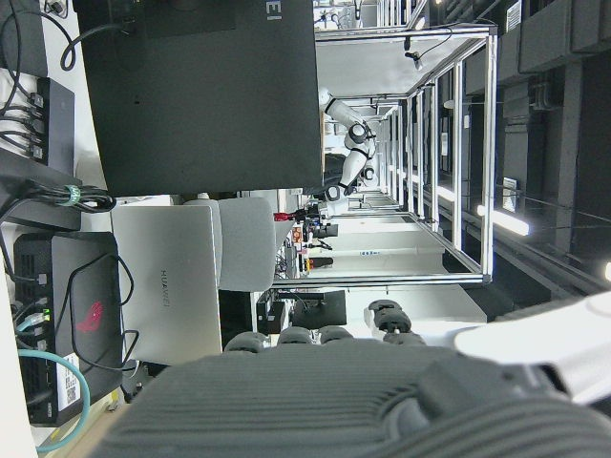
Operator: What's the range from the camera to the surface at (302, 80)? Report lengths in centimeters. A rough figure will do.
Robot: Looks like 63 cm.
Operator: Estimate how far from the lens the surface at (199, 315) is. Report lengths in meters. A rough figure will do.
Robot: 0.81 m.
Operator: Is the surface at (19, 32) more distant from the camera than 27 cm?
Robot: yes
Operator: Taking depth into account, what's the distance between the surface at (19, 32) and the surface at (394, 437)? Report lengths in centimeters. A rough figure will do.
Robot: Somewhere around 69 cm.
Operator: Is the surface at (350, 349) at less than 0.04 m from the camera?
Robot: no
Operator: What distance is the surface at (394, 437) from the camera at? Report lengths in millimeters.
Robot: That's 73 mm.
